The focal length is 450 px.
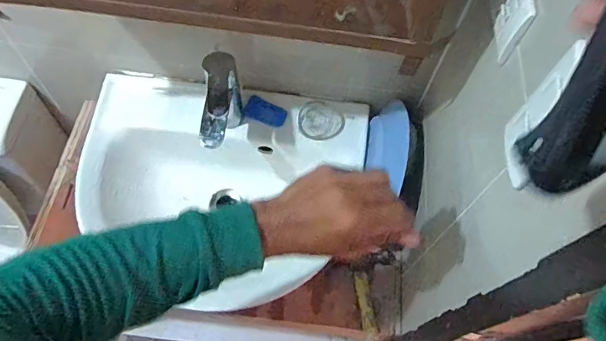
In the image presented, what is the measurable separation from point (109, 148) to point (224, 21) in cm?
39.5

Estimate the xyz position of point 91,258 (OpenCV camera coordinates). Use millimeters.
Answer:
(-167, 70, 354)

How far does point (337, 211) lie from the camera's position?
38.3 centimetres

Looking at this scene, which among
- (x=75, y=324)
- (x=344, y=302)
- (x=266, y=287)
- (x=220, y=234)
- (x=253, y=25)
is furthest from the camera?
(x=344, y=302)

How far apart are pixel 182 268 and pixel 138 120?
0.491 metres

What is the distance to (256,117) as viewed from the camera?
798 mm

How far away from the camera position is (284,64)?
2.619ft

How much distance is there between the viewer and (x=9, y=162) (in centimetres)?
85.5

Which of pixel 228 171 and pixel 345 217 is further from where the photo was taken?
pixel 228 171

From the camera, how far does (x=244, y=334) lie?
121.1cm

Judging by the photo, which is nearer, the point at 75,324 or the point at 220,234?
the point at 75,324

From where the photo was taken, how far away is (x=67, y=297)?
329mm

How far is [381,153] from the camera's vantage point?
727 mm

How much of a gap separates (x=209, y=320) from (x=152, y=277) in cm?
95.4

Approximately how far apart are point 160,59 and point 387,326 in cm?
58.1

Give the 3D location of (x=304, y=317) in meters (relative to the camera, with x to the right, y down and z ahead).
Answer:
(0.003, 0.240, 0.726)

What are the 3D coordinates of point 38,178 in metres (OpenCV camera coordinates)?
(-0.547, 0.017, 0.921)

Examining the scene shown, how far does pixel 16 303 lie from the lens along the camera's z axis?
0.308 metres

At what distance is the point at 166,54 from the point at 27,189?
17.12 inches

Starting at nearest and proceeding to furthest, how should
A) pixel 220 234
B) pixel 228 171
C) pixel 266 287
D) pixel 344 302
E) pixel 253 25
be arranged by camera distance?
pixel 220 234 < pixel 253 25 < pixel 266 287 < pixel 344 302 < pixel 228 171

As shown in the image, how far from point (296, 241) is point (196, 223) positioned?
0.297 ft

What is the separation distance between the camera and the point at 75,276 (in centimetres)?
33.9

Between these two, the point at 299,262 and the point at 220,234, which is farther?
the point at 299,262
